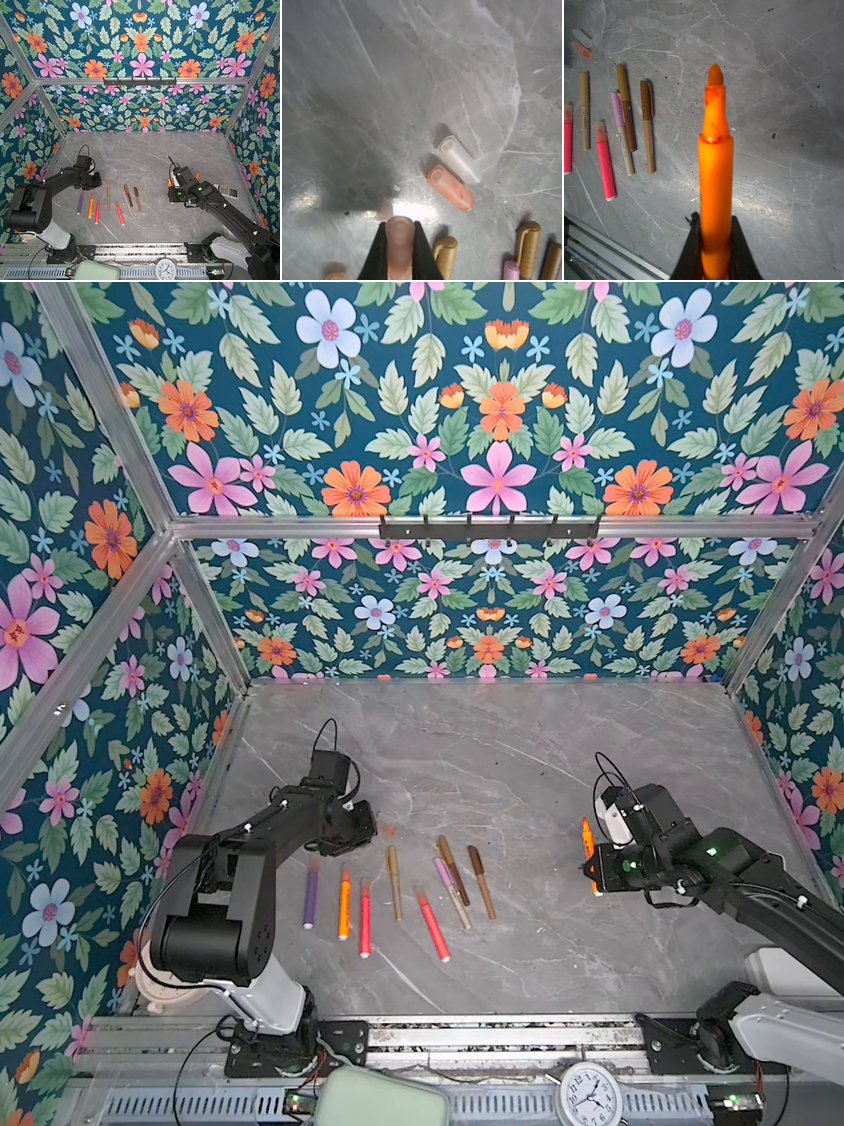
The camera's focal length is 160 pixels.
To be level with the orange-pink cap at (451,188), the gripper must still advance two centimetres.
The left/right gap between the gripper fingers and the orange-pink cap at (451,188) measures three centimetres to the right.
The straight-line distance between the gripper tips and the translucent pink cap at (399,252) is two centimetres.
The gripper, to aim squarely at the orange-pink cap at (451,188), must move in the image up.
